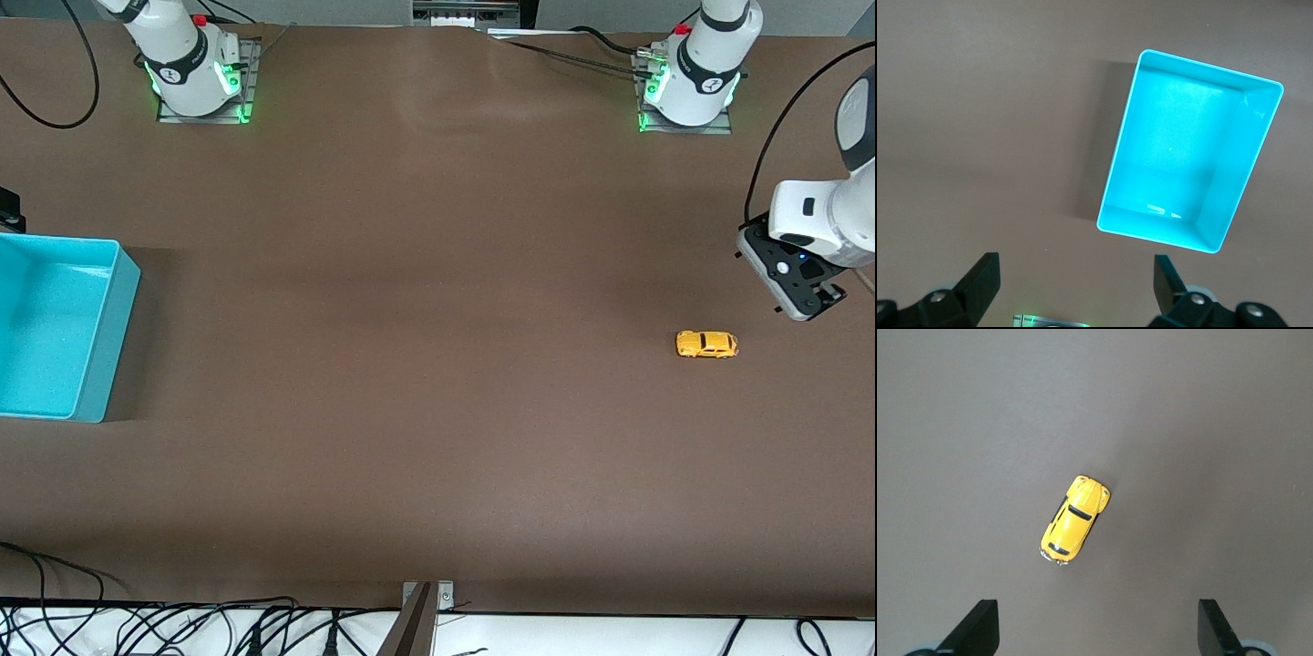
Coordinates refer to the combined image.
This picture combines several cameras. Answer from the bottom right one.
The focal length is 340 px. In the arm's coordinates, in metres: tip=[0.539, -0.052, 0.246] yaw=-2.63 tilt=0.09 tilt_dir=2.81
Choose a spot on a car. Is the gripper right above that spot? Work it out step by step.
Car: pixel (1074, 520)
Where the gripper would land: (1098, 499)
Offset right in the image ≈ -0.028 m
Offset up in the image ≈ -0.022 m
Image right, in the arm's axes = (cos(yaw), sin(yaw)) = (cos(-2.63), sin(-2.63)) = (-0.872, -0.490)
Image up, in the arm's axes = (-sin(yaw), cos(yaw)) = (0.490, -0.872)
Move = offset right × image right + offset up × image up = -0.028 × (-0.872, -0.490) + (-0.022) × (0.490, -0.872) = (0.014, 0.033) m
Goal = tip + move = (0.539, -0.052) + (0.014, 0.033) = (0.553, -0.019) m
Length of the move = √(0.014² + 0.033²) = 0.036 m
Lined up (within 0.02 m)? 0.036 ≥ 0.02, so no
